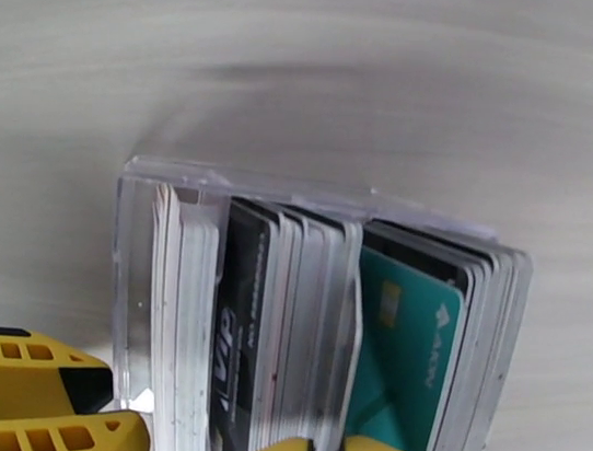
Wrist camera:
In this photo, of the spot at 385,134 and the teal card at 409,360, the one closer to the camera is the teal card at 409,360.
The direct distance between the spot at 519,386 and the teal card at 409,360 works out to one hundred thirteen millimetres.
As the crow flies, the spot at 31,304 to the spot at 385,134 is one hundred sixty-seven millimetres.
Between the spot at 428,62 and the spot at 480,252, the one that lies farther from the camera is the spot at 428,62.
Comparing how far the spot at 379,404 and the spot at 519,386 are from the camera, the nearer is the spot at 379,404.
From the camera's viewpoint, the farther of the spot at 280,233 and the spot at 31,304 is the spot at 31,304.
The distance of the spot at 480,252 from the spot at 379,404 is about forty-two millimetres.
